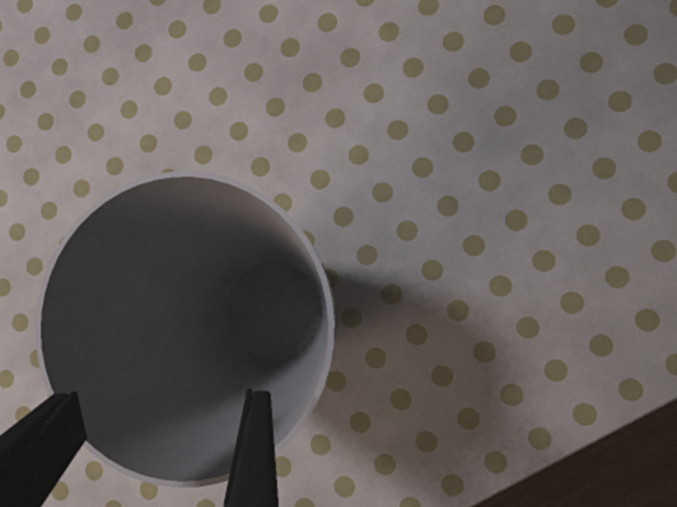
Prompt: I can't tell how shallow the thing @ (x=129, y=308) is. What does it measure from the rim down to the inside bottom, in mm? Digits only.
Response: 129

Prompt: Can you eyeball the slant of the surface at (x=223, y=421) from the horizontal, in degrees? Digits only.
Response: 83

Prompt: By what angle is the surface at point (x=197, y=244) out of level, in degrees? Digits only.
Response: 82

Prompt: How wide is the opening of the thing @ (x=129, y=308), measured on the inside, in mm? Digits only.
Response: 91

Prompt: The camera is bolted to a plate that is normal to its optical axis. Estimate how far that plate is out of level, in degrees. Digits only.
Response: 7

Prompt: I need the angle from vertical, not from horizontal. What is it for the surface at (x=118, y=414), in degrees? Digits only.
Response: 4

